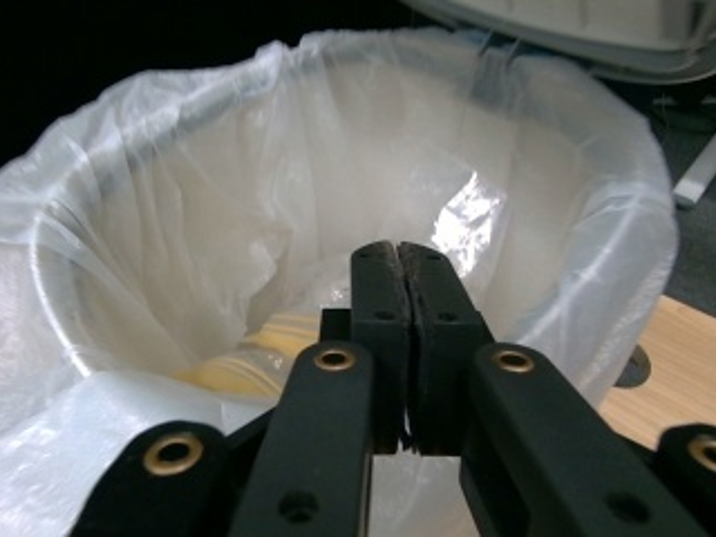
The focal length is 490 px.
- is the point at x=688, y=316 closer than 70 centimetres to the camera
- yes
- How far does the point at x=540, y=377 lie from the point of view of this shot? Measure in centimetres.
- 6.9 centimetres from the camera.
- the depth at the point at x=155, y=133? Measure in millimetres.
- Depth: 213 millimetres.
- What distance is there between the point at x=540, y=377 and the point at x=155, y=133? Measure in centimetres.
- ~19.9 centimetres
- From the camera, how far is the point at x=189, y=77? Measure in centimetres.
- Close to 23.6 centimetres.
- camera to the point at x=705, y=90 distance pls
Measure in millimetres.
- Approximately 1578 millimetres.
